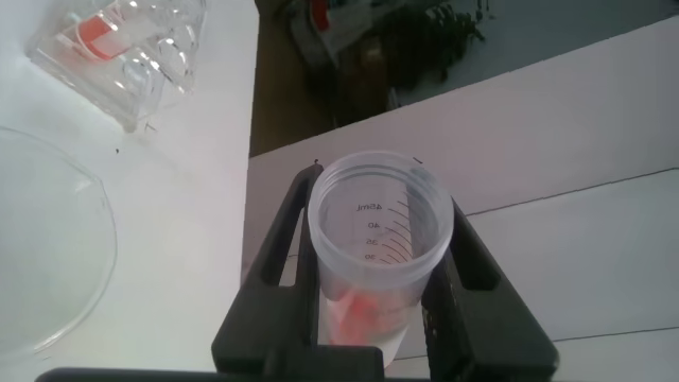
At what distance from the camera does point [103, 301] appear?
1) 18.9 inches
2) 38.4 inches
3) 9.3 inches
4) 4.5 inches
3) 9.3 inches
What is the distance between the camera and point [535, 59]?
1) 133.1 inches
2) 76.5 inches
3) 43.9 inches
1) 133.1 inches
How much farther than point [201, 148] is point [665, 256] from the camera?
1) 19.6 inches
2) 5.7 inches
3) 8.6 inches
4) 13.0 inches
1) 19.6 inches
